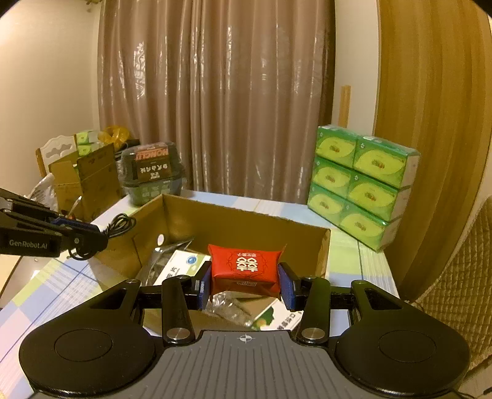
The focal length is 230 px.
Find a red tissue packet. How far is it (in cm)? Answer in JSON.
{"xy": [241, 270], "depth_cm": 12.6}
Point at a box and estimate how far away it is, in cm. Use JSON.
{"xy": [380, 158], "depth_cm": 41.9}
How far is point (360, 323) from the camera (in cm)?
5.7
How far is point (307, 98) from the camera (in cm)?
121.6
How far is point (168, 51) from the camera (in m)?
1.179
